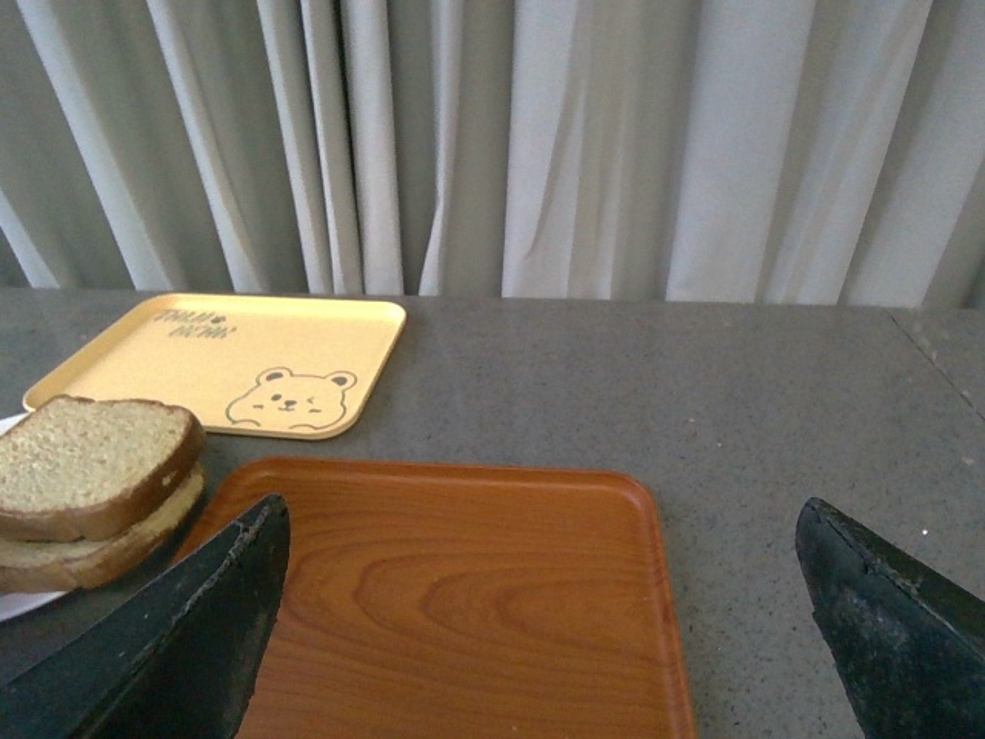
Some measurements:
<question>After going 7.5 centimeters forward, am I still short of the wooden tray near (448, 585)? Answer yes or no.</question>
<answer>yes</answer>
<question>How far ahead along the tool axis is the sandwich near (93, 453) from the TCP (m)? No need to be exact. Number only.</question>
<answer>0.22</answer>
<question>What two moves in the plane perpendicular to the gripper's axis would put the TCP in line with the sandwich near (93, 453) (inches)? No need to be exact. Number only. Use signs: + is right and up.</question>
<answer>(-10, -6)</answer>
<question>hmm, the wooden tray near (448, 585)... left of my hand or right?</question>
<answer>left</answer>
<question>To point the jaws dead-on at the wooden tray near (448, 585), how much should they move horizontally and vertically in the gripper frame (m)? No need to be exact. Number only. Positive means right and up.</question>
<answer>(-0.04, -0.23)</answer>
